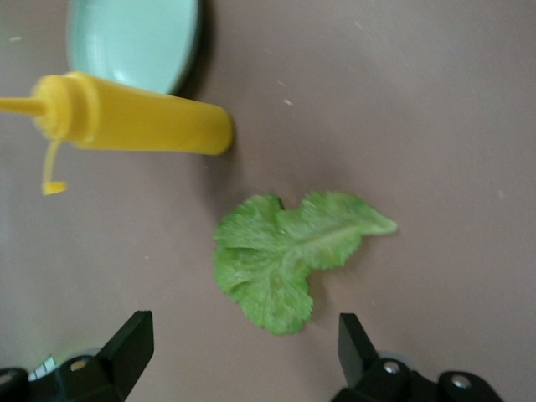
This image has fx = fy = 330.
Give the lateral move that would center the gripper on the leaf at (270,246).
Right 0.013 m.
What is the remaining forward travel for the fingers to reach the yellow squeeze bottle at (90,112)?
0.038 m.
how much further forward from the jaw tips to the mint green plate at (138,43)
0.216 m.
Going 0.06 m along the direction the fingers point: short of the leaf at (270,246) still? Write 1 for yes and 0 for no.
1
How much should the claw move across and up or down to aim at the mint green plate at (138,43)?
Left 0.132 m; up 0.211 m.
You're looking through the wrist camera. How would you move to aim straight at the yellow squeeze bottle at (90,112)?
Left 0.094 m; up 0.109 m.
